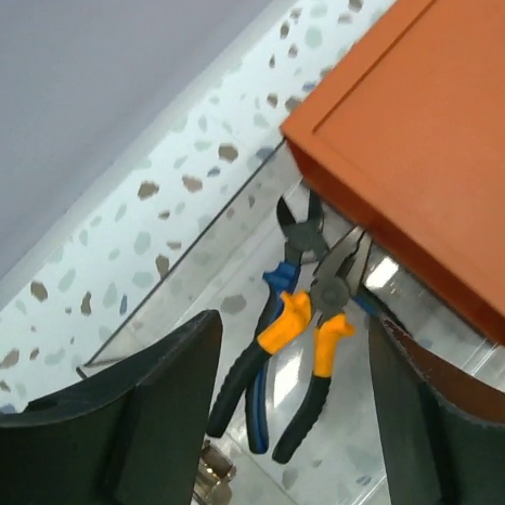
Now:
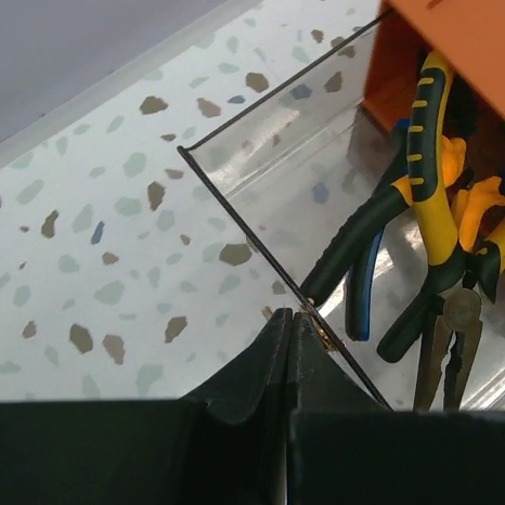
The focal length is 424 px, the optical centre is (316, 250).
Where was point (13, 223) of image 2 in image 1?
[59, 307]
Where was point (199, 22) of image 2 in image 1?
[173, 108]
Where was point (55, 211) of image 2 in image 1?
[88, 292]
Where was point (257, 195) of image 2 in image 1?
[243, 252]
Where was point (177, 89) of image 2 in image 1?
[164, 172]
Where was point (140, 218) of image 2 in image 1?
[154, 287]
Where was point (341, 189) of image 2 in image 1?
hidden
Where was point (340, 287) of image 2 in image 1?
hidden
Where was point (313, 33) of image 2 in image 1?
[268, 99]
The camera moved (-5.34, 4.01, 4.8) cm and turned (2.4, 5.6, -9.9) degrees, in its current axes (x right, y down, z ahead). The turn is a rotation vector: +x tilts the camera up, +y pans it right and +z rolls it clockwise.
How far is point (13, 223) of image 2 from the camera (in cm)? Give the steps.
Match in image 1: (59, 307)
Lens distortion: small
Without the rotation = (59, 307) rotated by (-2.4, -5.6, 9.9) degrees = (-11, 277)
Disparity in y = 277 - 223 = 54 px
Pixels from centre = 277 - 250 = 27 px
Depth = (focal length × move down - pixels from centre × move ahead) / disparity = (424 × 4.01 - 27 × 4.8) / 54 = (1700.24 - 129.6) / 54 = 1570.64 / 54 = 29.1 cm
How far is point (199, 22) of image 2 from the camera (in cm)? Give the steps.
Match in image 1: (173, 108)
Lens distortion: small
Without the rotation = (173, 108) rotated by (-2.4, -5.6, 9.9) degrees = (154, 96)
Disparity in y = 96 - 22 = 74 px
Pixels from centre = 96 - 250 = -154 px
Depth = (focal length × move down - pixels from centre × move ahead) / disparity = (424 × 4.01 - (-154) × 4.8) / 74 = (1700.24 - (-739.2)) / 74 = 2439.44 / 74 = 33.0 cm
